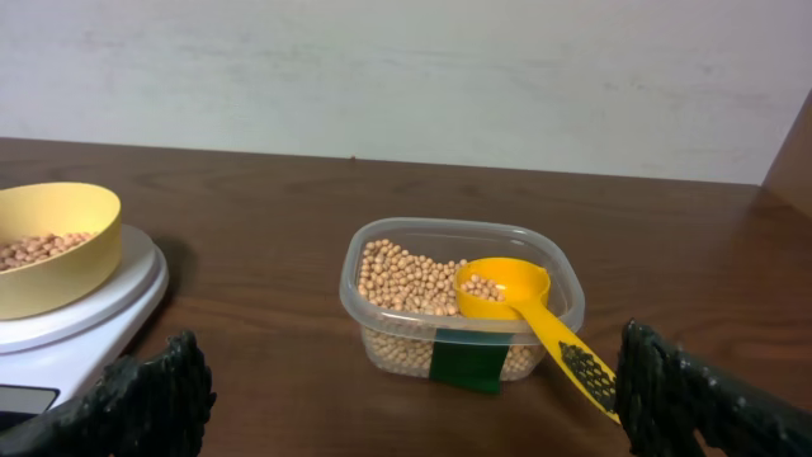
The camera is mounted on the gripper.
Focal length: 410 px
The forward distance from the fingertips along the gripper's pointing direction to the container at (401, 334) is 12.2 centimetres.
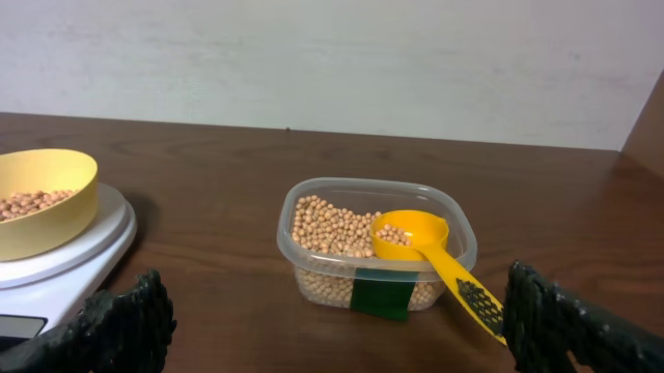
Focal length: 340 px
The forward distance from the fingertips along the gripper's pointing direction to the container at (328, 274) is 12.2 centimetres.
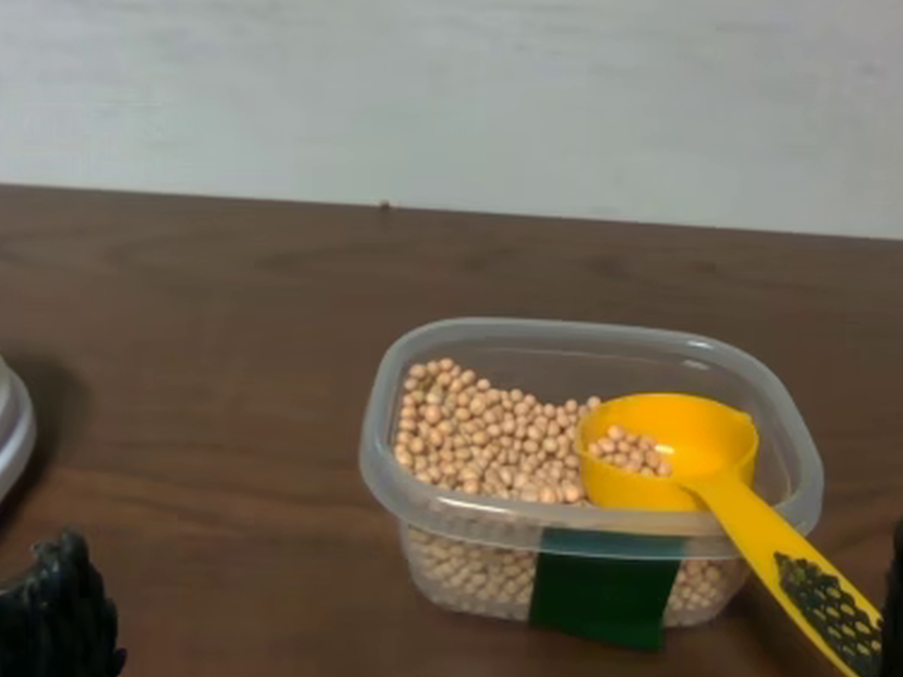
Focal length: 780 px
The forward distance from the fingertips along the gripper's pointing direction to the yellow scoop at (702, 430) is 18.6 centimetres.
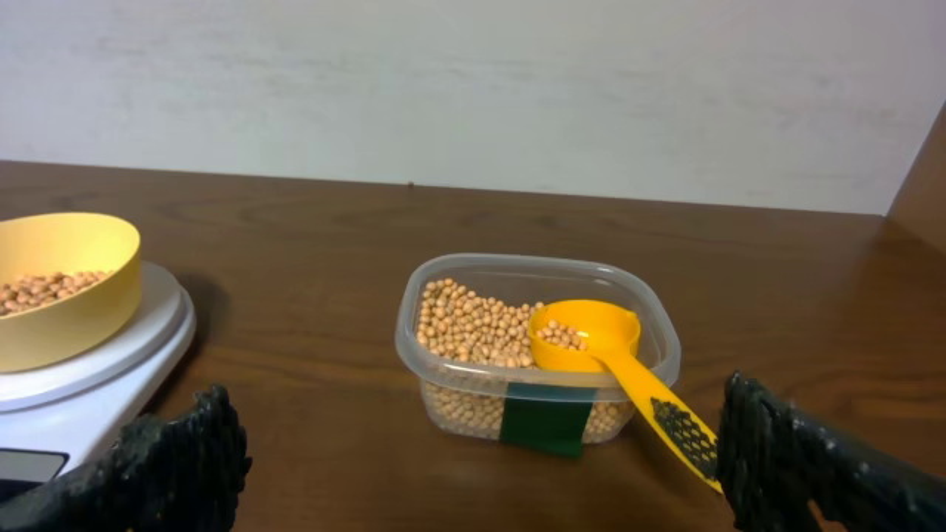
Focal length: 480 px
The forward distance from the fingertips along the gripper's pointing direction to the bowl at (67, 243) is 22.1 centimetres.
